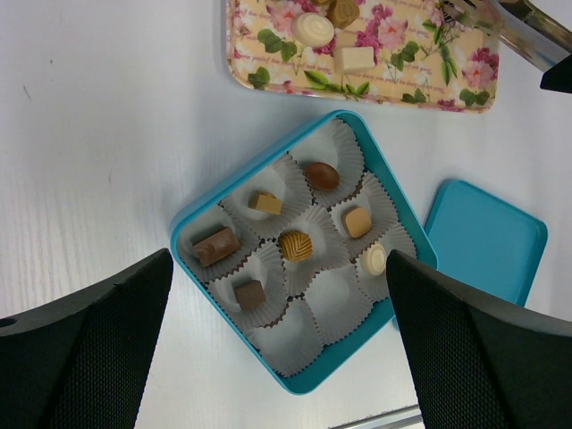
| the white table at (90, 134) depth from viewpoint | 26.9 centimeters. |
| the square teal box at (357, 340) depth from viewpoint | 32.1 centimeters. |
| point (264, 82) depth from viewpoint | 30.5 centimeters. |
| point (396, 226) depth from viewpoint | 34.1 centimeters. |
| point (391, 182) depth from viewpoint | 30.9 centimeters. |
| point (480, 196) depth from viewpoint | 40.8 centimeters. |
